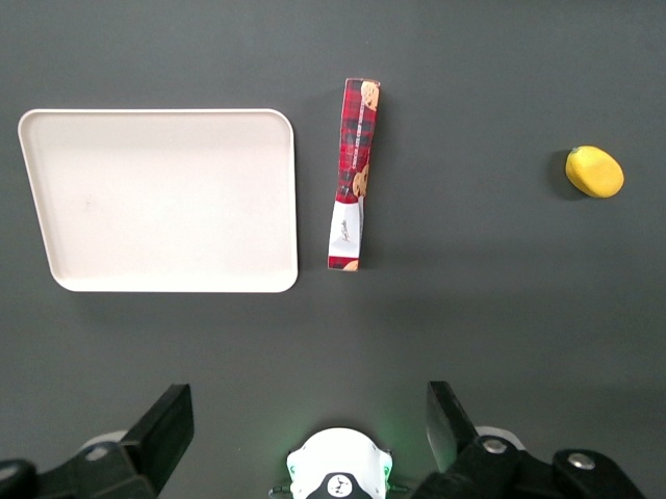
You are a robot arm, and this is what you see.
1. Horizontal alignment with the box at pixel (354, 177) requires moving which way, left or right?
Right.
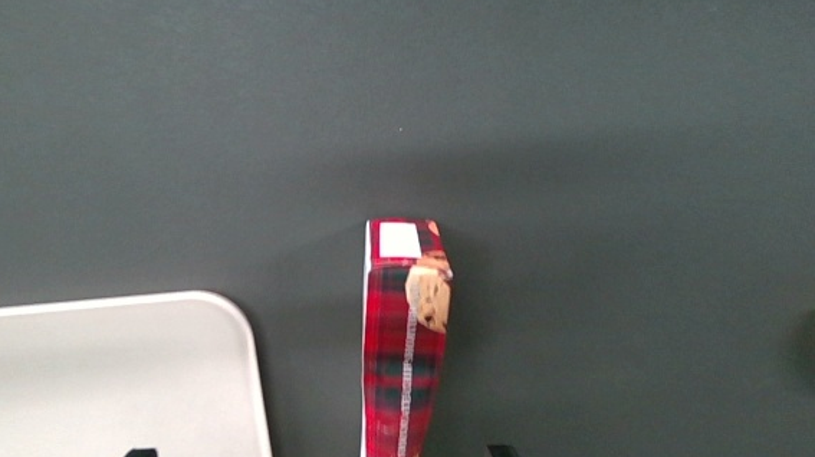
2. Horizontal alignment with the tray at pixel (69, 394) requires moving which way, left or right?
Left.
